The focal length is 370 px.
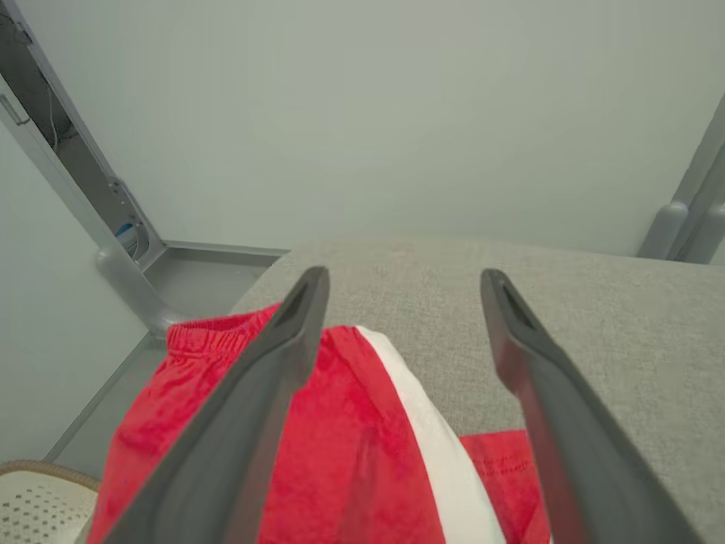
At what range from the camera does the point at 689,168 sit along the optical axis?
1.466 feet

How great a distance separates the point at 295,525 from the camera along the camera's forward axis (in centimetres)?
14.6

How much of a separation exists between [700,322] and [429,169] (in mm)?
412

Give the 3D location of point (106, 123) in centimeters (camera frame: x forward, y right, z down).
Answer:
(65.2, -44.1, -25.7)

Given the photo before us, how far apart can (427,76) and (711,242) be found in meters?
0.49

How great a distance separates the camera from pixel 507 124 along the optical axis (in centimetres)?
47.6

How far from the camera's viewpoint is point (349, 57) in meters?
0.47

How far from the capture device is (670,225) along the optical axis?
1.642 feet

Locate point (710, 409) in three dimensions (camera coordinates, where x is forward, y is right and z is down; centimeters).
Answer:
(16.9, 17.6, 7.0)

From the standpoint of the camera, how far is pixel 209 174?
679mm

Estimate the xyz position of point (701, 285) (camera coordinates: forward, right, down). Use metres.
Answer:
(0.228, 0.232, 0.009)

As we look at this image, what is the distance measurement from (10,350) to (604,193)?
79.5 cm

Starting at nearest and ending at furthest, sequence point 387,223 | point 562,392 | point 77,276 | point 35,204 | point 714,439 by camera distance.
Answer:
point 562,392 → point 714,439 → point 35,204 → point 77,276 → point 387,223

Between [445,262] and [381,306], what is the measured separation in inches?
2.50

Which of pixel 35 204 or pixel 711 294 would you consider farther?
pixel 35 204

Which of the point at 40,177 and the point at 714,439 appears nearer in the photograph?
the point at 714,439

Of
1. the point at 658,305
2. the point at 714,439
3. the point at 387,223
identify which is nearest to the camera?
the point at 714,439

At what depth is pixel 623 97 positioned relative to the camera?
0.41 meters

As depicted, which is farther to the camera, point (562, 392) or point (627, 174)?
point (627, 174)

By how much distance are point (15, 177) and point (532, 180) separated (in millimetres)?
651

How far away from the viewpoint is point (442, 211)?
60.6 cm

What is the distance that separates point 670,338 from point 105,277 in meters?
0.65

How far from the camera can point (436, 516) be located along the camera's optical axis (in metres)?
0.13
